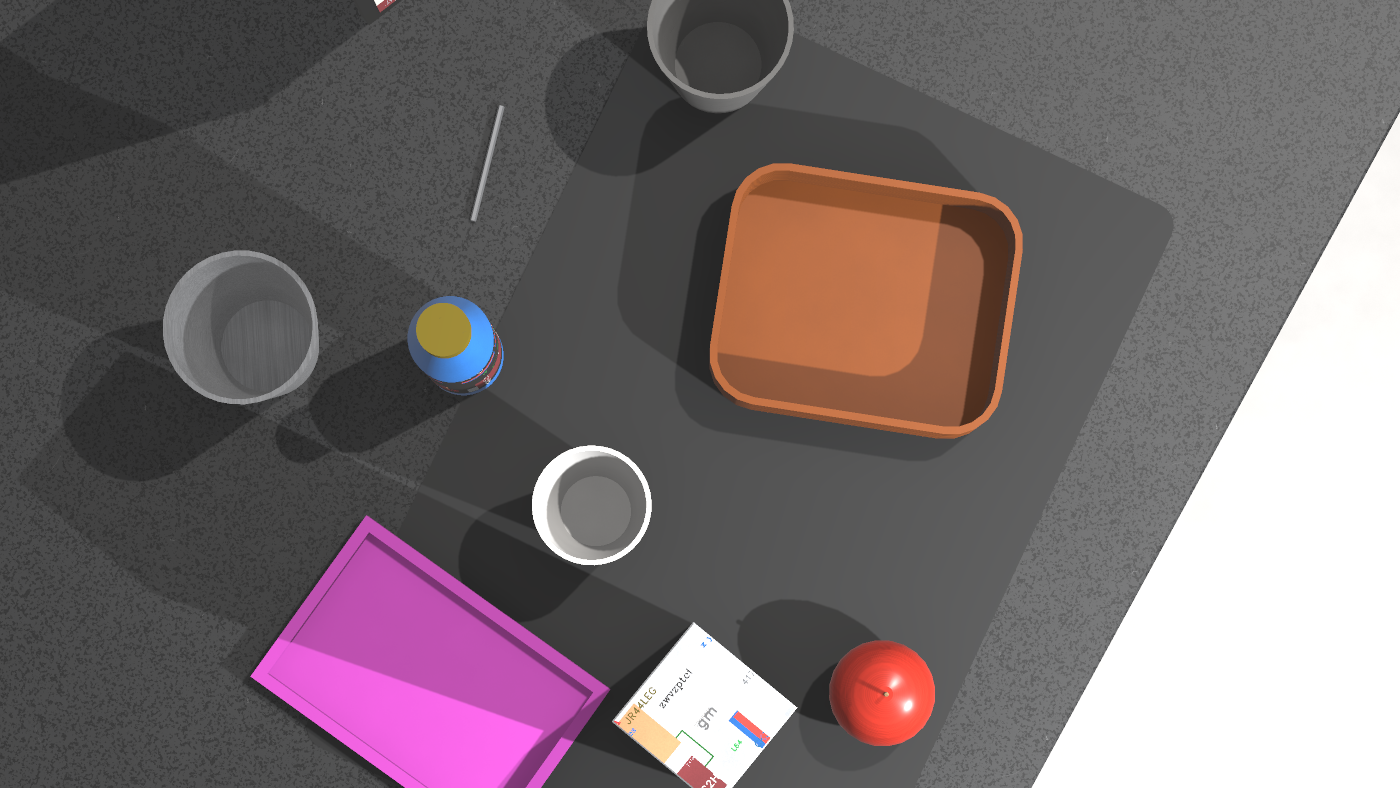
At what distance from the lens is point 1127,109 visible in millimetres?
1750

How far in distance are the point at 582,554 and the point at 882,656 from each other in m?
0.18

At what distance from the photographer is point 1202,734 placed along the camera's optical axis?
253.3 cm

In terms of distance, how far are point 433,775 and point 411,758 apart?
1.7 cm

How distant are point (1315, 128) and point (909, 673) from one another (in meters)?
0.42

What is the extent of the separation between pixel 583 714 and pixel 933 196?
14.77 inches

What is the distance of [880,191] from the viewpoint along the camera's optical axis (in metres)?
1.73

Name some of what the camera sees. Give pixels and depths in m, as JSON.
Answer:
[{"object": "box", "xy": [704, 712], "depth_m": 1.537}, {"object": "bottle", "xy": [455, 345], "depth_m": 1.584}]

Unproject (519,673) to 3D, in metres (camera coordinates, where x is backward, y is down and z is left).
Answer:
(-1.715, 0.168, 0.109)

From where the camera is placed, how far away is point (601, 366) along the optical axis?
1.73 metres

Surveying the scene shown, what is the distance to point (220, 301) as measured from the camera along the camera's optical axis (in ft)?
5.57

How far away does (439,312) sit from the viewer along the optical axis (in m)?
1.59

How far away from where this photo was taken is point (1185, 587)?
254.4cm

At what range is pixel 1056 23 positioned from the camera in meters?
1.75

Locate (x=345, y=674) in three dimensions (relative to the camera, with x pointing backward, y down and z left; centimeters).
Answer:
(-171.5, 16.9, 21.3)
